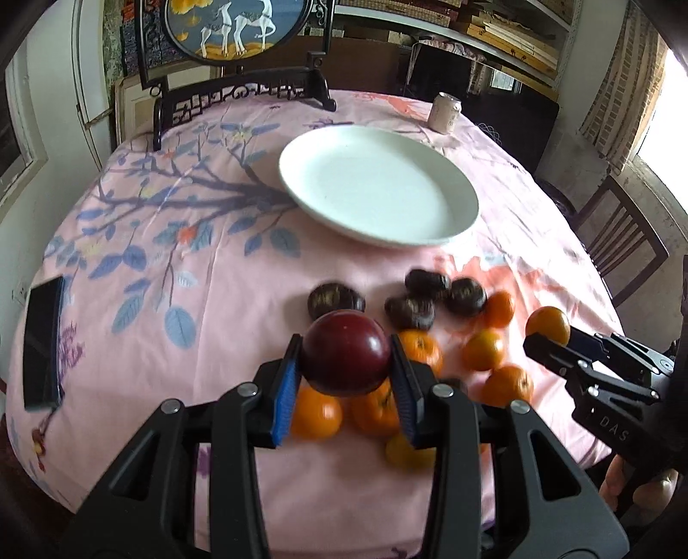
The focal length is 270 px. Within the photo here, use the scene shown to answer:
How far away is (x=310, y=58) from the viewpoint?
17.16 inches

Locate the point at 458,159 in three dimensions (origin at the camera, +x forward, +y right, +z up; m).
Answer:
(0.421, 0.209, 0.207)

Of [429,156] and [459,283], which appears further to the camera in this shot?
[429,156]

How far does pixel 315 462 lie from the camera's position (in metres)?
0.14

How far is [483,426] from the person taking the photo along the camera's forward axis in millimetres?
61

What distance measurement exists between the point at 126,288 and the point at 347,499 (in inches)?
10.46

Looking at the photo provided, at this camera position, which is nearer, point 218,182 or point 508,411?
point 508,411

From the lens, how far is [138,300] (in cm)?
19.2

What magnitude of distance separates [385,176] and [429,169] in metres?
0.08

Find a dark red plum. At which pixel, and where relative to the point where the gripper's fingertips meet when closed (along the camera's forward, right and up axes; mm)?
(346,351), offset (-33, 1, 5)

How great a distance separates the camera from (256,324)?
20.2 centimetres

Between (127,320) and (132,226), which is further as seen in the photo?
(132,226)

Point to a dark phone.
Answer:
(42,344)

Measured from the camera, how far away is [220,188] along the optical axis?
0.30m

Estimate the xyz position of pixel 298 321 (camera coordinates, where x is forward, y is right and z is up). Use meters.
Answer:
(0.209, -0.037, -0.039)

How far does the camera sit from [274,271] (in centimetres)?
23.4

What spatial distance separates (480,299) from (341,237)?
0.491 feet

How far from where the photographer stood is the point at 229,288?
0.22 metres

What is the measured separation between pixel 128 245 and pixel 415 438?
1.065 ft
